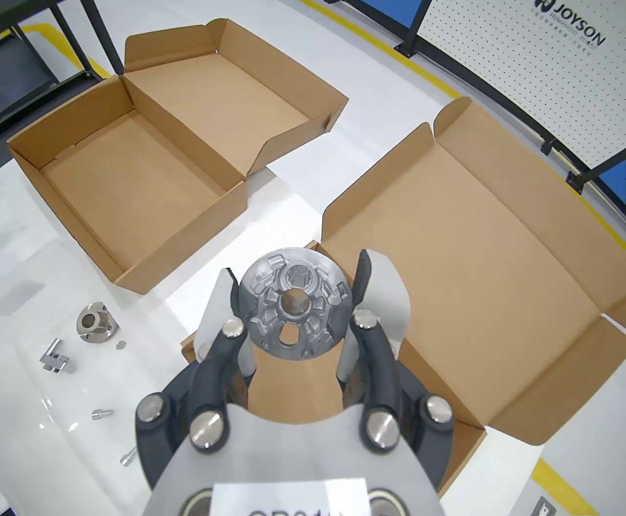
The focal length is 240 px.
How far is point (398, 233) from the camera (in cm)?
31.4
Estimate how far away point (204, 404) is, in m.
0.06
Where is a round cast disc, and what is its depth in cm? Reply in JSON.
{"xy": [295, 304], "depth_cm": 11.3}
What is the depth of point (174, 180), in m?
0.40
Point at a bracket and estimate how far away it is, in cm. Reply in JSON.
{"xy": [55, 361], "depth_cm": 29.0}
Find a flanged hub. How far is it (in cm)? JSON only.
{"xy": [96, 324], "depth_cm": 29.7}
